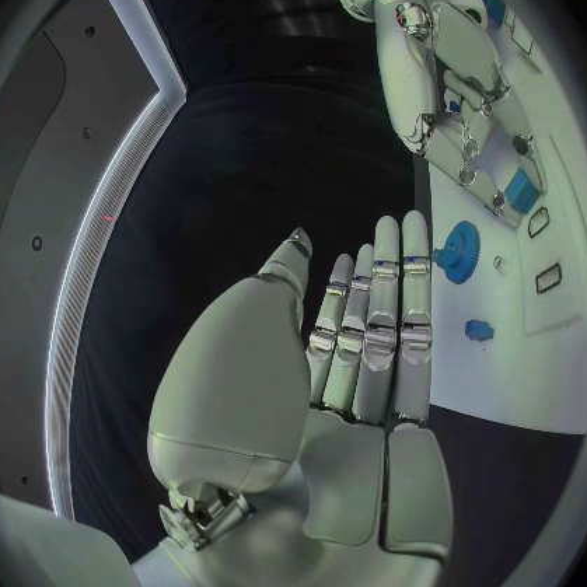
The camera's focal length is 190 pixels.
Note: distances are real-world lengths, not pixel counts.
point-to-point distance the spot at (188, 175)–the spot at (387, 171): 93 cm
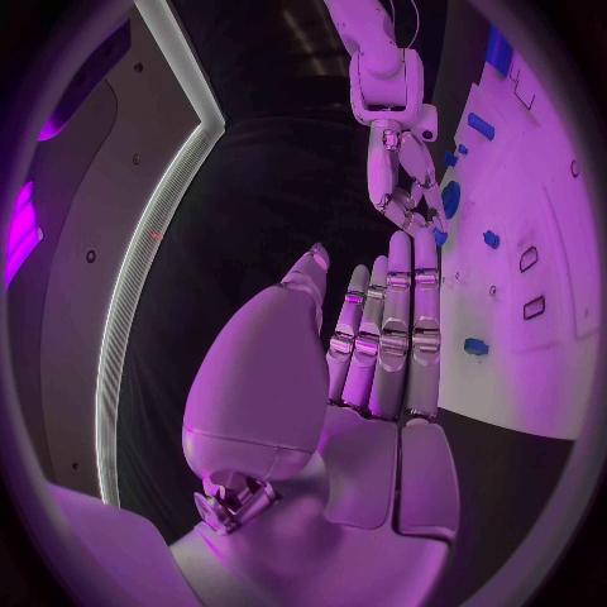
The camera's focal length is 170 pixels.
point-to-point distance the spot at (220, 196)–the spot at (259, 166): 28 cm
